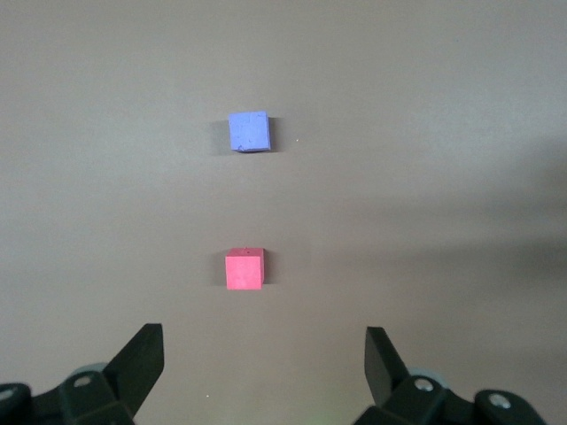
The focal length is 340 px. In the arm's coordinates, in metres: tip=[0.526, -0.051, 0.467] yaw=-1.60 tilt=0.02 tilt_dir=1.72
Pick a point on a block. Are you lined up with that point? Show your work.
Block: at (243, 261)
Spot straight below the gripper: (286, 226)
Gap right in the picture ≈ -0.075 m
Gap up in the picture ≈ -0.052 m
Picture right, in the arm's axes = (cos(yaw), sin(yaw)) = (cos(-1.60), sin(-1.60)) = (-0.029, -1.000)
Picture up, in the arm's axes = (-sin(yaw), cos(yaw)) = (1.000, -0.029)
Move = gap right · picture right + gap up · picture up = -0.075 · (-0.029, -1.000) + (-0.052) · (1.000, -0.029) = (-0.050, 0.077) m
New position = tip + move = (0.526, -0.051) + (-0.050, 0.077) = (0.476, 0.026) m
Distance to move = √((-0.050)² + 0.077²) = 0.092 m
Lined up (within 0.02 m)? 0.092 ≥ 0.02, so no
